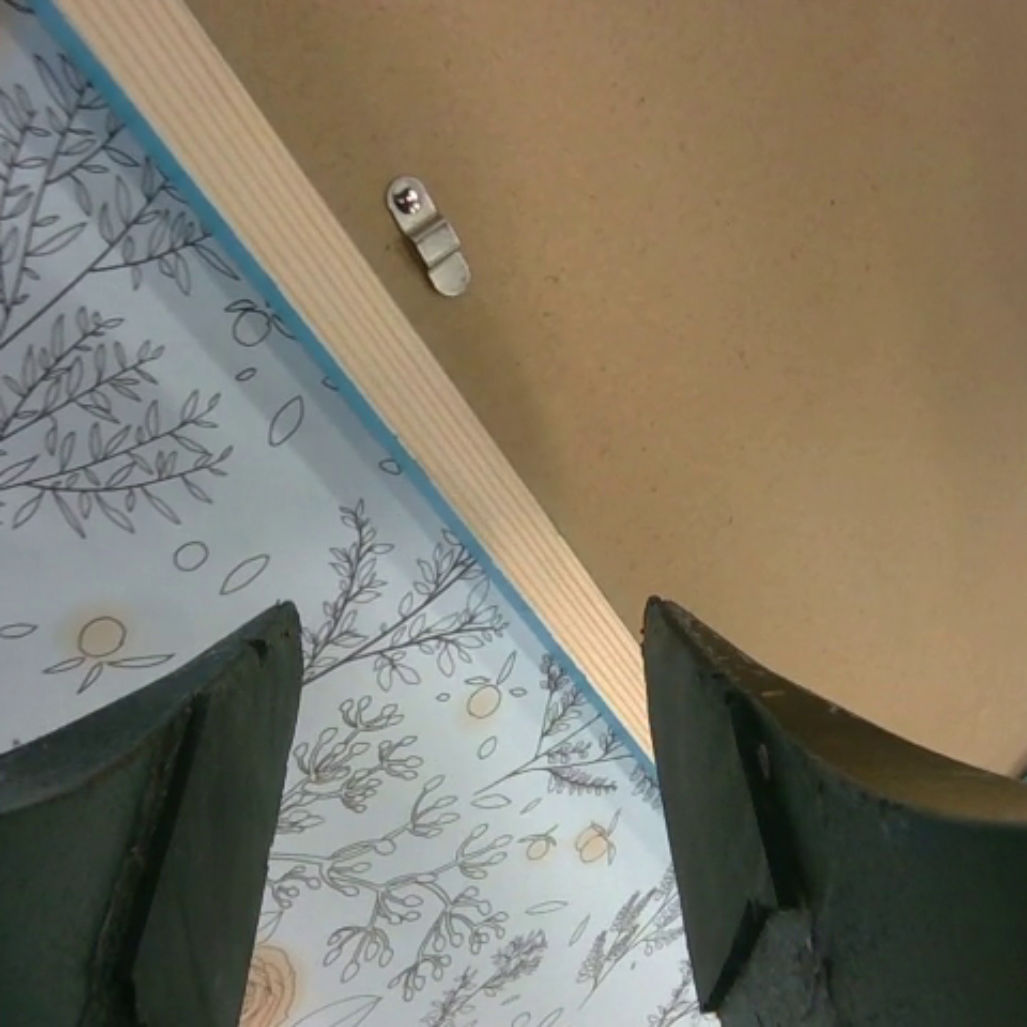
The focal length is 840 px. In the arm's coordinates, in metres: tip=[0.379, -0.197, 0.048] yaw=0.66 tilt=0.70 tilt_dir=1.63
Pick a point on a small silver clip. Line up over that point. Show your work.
Small silver clip: pixel (418, 219)
Going straight down, the gripper lands at: (396, 558)
Gap right in the image ≈ 0.002 m
Gap up in the image ≈ 0.069 m
Image right, in the arm's axes = (cos(yaw), sin(yaw)) = (cos(0.66), sin(0.66)) = (0.790, 0.613)
Image up, in the arm's axes = (-sin(yaw), cos(yaw)) = (-0.613, 0.790)
Move = gap right · image right + gap up · image up = 0.002 · (0.790, 0.613) + 0.069 · (-0.613, 0.790) = (-0.041, 0.056) m
New position = tip + move = (0.379, -0.197) + (-0.041, 0.056) = (0.338, -0.141) m
Length of the move = √((-0.041)² + 0.056²) = 0.069 m
Lined up already (within 0.02 m)? 0.069 ≥ 0.02, so no
